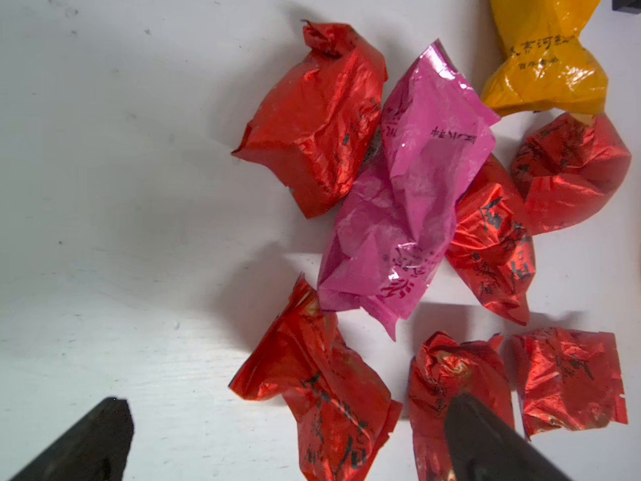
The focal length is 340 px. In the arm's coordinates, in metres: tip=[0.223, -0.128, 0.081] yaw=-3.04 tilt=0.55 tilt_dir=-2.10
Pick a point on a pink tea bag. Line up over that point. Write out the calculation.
Pink tea bag: pixel (394, 228)
Where the gripper would land: (256, 349)
Error right in the picture ≈ 0.059 m
Error up in the picture ≈ 0.045 m
Picture right, in the arm's axes = (cos(yaw), sin(yaw)) = (cos(-3.04), sin(-3.04)) = (-0.995, -0.101)
Picture up, in the arm's axes = (-sin(yaw), cos(yaw)) = (0.101, -0.995)
Move = error right * picture right + error up * picture up = 0.059 * (-0.995, -0.101) + 0.045 * (0.101, -0.995) = (-0.054, -0.051) m
Goal = tip + move = (0.223, -0.128) + (-0.054, -0.051) = (0.169, -0.179) m
Distance to move = sqrt((-0.054)^2 + (-0.051)^2) = 0.074 m
Lined up to begin with (within 0.02 m)? 0.074 >= 0.02, so no
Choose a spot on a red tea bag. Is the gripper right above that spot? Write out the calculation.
Red tea bag: pixel (311, 128)
Where the gripper would land: (256, 349)
Error right in the picture ≈ 0.023 m
Error up in the picture ≈ 0.084 m
Picture right, in the arm's axes = (cos(yaw), sin(yaw)) = (cos(-3.04), sin(-3.04)) = (-0.995, -0.101)
Picture up, in the arm's axes = (-sin(yaw), cos(yaw)) = (0.101, -0.995)
Move = error right * picture right + error up * picture up = 0.023 * (-0.995, -0.101) + 0.084 * (0.101, -0.995) = (-0.014, -0.086) m
Goal = tip + move = (0.223, -0.128) + (-0.014, -0.086) = (0.209, -0.214) m
Distance to move = sqrt((-0.014)^2 + (-0.086)^2) = 0.087 m
Lined up (within 0.02 m)? 0.087 >= 0.02, so no
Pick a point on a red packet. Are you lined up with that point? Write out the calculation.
Red packet: pixel (301, 363)
Where the gripper would land: (256, 349)
Error right in the picture ≈ 0.016 m
Error up in the picture ≈ -0.005 m
Picture right, in the arm's axes = (cos(yaw), sin(yaw)) = (cos(-3.04), sin(-3.04)) = (-0.995, -0.101)
Picture up, in the arm's axes = (-sin(yaw), cos(yaw)) = (0.101, -0.995)
Move = error right * picture right + error up * picture up = 0.016 * (-0.995, -0.101) + (-0.005) * (0.101, -0.995) = (-0.016, 0.003) m
Goal = tip + move = (0.223, -0.128) + (-0.016, 0.003) = (0.207, -0.125) m
Distance to move = sqrt((-0.016)^2 + 0.003^2) = 0.016 m
Lined up (within 0.02 m)? 0.016 < 0.02, so yes
